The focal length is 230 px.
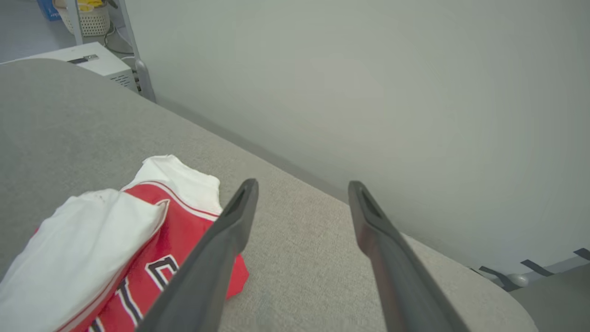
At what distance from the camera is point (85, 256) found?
0.16 m

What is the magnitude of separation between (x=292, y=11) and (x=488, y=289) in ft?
1.79

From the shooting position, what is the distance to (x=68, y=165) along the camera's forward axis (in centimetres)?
28.4

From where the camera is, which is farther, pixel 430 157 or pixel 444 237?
pixel 444 237

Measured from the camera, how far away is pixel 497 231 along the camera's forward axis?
437mm

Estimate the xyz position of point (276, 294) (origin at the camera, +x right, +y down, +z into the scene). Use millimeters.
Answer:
(-19, 141, 246)

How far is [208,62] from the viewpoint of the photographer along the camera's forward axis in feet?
1.81

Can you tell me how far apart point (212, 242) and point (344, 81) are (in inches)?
15.73

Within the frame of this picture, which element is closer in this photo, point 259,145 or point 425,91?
point 425,91

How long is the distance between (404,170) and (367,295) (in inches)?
10.75

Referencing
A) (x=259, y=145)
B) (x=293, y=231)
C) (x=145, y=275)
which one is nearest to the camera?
(x=145, y=275)

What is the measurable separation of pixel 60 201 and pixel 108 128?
0.444 feet

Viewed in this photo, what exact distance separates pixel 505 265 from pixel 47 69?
1.02 meters

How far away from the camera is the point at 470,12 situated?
27.6cm

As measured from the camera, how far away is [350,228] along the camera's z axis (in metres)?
0.34

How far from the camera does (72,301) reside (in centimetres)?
14.0

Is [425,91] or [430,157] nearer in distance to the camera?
[425,91]

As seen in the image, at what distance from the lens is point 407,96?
0.37 meters

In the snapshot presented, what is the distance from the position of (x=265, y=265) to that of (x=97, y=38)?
62.87 inches

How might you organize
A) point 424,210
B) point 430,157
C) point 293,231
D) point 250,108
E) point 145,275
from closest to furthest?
point 145,275, point 293,231, point 430,157, point 424,210, point 250,108

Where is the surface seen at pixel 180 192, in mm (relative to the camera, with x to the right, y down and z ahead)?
(-138, 34, 275)

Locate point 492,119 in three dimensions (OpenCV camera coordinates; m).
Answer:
(0.298, -0.068, 0.332)

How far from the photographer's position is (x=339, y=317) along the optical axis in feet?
0.81
